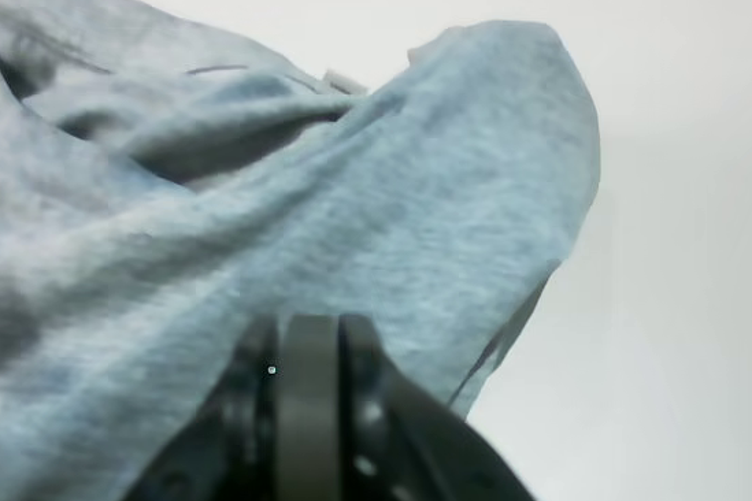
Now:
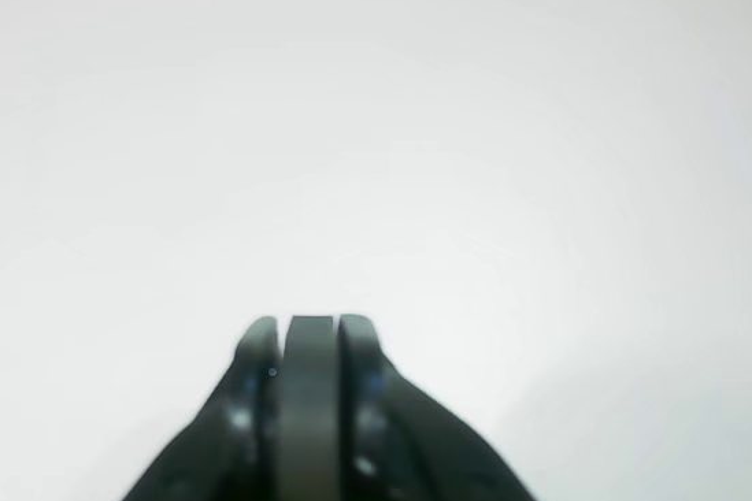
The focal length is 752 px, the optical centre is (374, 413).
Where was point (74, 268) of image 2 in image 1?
hidden
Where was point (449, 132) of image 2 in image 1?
[729, 471]
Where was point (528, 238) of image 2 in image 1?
out of view
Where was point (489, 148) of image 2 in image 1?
out of view
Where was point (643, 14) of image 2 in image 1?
out of view
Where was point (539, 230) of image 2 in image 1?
out of view
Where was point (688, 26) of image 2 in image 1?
out of view
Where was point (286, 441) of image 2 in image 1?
on the gripper
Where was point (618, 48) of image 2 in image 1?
out of view
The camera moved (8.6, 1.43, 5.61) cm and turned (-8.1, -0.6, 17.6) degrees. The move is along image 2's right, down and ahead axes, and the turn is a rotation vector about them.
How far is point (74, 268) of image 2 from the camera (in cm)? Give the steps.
In image 1: hidden, so can't triangulate
Depth by eye ≈ 16.0 cm
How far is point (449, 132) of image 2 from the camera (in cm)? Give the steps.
In image 1: (729, 471)
Lens distortion: small
With the camera's turn undone = (729, 471) rotated by (8.1, 0.6, -17.6) degrees = (727, 253)
Shift in x = 727 − 449 = 278 px
Pixels from centre = 727 − 374 = 353 px
Depth = (focal length × move right − pixels from centre × move ahead) / shift = (752 × 8.6 − 353 × 5.61) / 278 = (6467.2 − 1980.33) / 278 = 4486.87 / 278 = 16.1 cm
